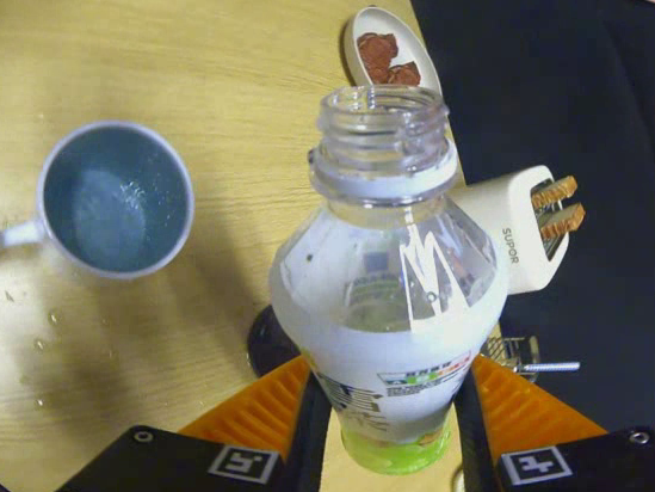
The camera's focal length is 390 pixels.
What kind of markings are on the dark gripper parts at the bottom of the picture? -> Black and white square markers
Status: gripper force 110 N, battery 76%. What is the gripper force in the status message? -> The gripper force is 110 N.
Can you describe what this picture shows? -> An orange-fingered gripper holds an open clear bottle of whitish liquid over a wooden surface, with a mug, a toaster holding bread and a small dish of brown food around it.
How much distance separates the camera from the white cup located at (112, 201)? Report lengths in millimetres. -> 225
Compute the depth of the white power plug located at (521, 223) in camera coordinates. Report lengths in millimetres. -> 310
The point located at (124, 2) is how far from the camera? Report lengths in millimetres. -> 252
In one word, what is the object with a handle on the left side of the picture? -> Mug
